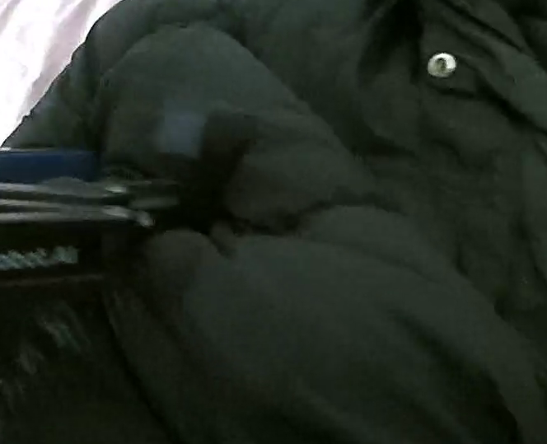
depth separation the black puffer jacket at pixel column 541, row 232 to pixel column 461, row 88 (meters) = 0.035
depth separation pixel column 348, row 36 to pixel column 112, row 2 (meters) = 0.178
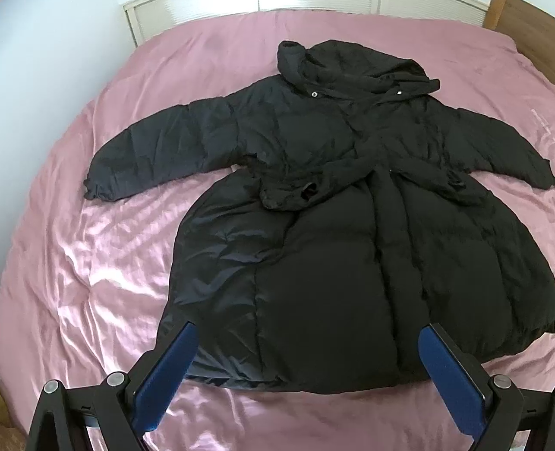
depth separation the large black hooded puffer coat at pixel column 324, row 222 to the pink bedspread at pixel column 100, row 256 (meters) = 0.054
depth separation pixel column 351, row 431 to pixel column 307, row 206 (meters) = 0.125
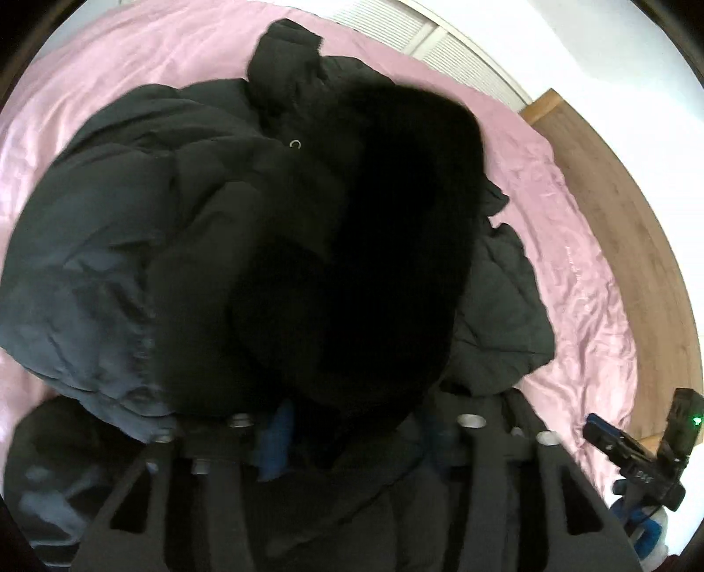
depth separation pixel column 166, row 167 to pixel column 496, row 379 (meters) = 0.075
